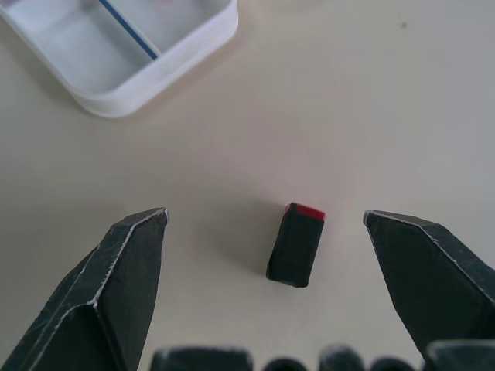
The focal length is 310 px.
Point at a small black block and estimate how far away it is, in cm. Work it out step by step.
Pixel: (296, 243)
Endpoints: (285, 283), (305, 206)
Size in pixels = sqrt((305 - 285)**2 + (283 - 206)**2) = 80 px
True size ~ 3.0 cm
Distance from the camera = focal length * true size / size in pixels = 310 * 3.0 / 80 = 11.6 cm
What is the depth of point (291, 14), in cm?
15.1
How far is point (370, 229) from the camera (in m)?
0.099
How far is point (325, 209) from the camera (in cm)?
13.1
